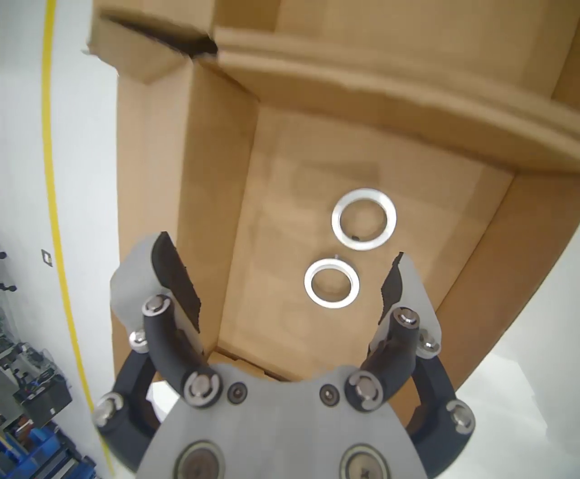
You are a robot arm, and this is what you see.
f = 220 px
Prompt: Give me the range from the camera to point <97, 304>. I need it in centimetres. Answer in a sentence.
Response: The depth is 162.2 cm.

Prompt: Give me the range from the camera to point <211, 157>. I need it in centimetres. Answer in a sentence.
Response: The depth is 16.7 cm.

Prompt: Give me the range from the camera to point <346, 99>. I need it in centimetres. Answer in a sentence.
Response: The depth is 12.4 cm.

